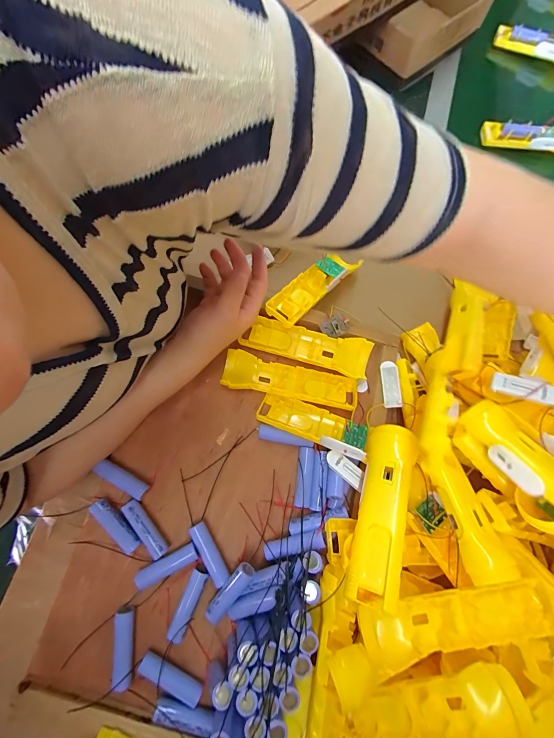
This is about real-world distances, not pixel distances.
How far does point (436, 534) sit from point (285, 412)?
19.5 cm

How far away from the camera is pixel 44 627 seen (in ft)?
1.035

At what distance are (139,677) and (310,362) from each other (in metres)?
0.373

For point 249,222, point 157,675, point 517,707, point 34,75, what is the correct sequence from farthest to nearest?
point 157,675, point 517,707, point 249,222, point 34,75

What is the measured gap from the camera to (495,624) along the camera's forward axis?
0.900ft

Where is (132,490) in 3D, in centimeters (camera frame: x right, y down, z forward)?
(-15.8, 13.2, 34.1)

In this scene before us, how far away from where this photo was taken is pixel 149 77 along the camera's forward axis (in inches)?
5.08

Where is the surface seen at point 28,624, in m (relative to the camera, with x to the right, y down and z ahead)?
(-0.258, 0.265, 0.317)

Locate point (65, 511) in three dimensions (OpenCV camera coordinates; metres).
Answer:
(-0.238, 0.160, 0.348)

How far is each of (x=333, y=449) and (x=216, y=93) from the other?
314mm

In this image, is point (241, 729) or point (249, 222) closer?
point (249, 222)

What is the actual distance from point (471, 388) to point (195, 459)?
0.314 metres

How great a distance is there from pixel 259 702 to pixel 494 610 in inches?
8.47

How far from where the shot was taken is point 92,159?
0.144 metres

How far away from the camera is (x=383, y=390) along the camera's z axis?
0.399 m

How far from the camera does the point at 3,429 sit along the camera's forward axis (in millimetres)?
195

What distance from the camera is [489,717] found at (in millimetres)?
256

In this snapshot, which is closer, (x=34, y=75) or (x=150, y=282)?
(x=34, y=75)

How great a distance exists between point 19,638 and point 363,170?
0.523m

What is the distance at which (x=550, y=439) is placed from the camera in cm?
32.1

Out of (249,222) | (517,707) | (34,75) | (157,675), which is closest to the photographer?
(34,75)

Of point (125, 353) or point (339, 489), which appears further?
point (339, 489)

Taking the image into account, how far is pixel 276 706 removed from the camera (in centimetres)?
26.1
